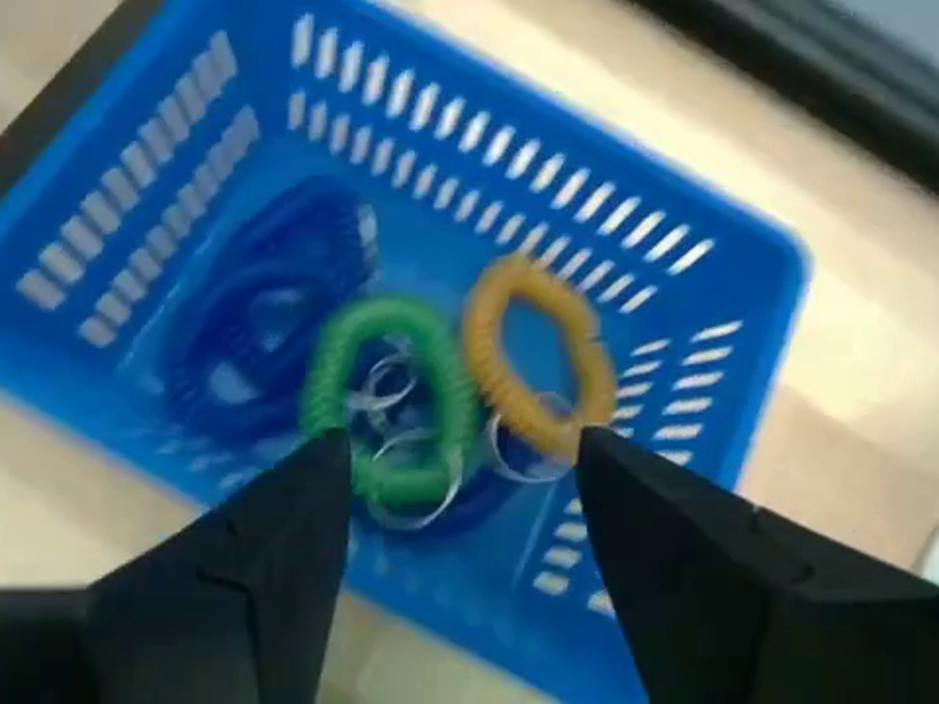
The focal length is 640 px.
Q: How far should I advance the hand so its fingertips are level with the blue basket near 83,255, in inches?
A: 1.7 inches
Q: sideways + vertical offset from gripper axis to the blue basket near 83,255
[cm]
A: left: 8.3 centimetres, up: 2.6 centimetres
